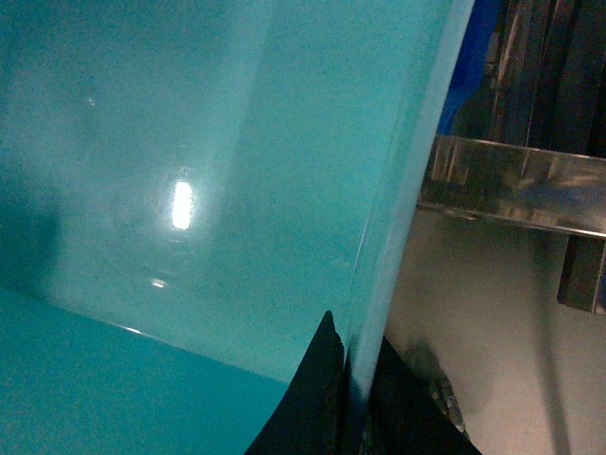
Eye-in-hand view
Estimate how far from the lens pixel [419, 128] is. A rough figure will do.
~3 in
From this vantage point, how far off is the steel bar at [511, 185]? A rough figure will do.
~7 in
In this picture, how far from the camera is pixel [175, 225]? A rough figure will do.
~7 in
